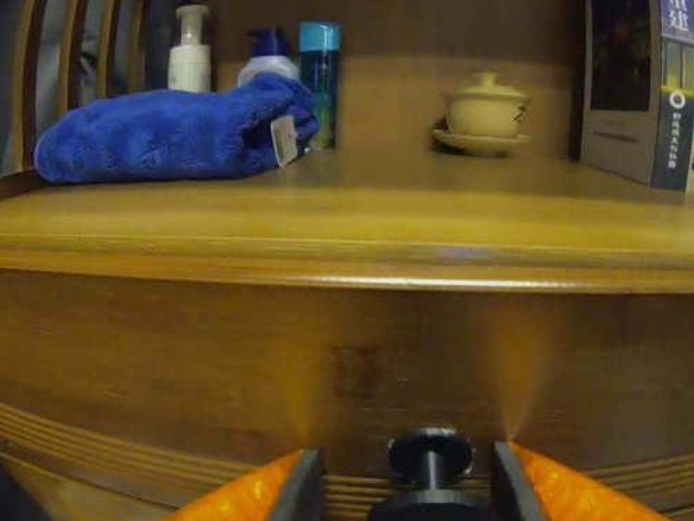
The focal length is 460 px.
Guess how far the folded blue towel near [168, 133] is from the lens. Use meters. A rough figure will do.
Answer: 0.24 meters
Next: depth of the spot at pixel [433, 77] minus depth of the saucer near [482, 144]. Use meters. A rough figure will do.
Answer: 0.07 meters
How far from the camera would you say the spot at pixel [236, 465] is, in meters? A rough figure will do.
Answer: 0.15 meters
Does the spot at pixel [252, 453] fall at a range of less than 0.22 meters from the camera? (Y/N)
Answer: Y
